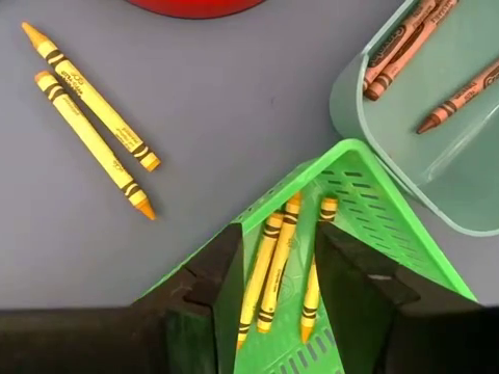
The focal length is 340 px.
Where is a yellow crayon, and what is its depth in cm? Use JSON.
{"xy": [67, 71], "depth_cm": 16.5}
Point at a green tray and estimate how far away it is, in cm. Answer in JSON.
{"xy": [346, 175], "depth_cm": 16.4}
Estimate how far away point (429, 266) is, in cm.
16.2
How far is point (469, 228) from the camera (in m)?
0.15
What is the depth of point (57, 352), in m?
0.04
